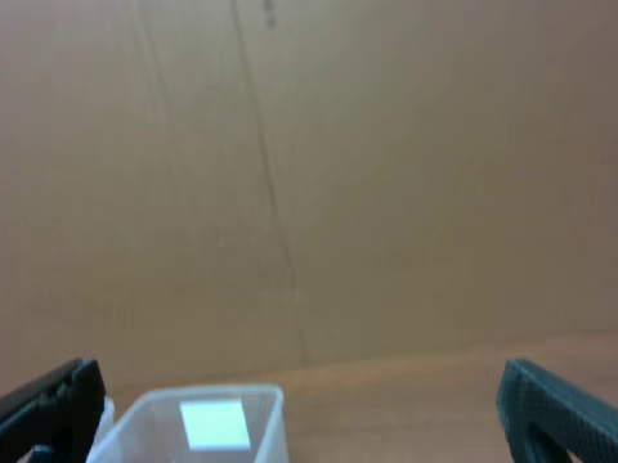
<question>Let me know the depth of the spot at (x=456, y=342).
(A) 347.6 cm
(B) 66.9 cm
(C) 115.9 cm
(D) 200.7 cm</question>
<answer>B</answer>
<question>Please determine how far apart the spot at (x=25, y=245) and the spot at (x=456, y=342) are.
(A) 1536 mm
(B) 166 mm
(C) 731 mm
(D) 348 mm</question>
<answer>C</answer>
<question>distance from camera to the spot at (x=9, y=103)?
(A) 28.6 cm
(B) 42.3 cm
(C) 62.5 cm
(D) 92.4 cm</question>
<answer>C</answer>
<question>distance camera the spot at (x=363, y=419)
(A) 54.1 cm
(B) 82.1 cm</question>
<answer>A</answer>
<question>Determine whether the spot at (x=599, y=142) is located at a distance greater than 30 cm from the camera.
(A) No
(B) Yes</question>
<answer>B</answer>
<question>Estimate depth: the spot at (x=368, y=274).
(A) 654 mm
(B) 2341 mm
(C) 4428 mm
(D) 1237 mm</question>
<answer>A</answer>
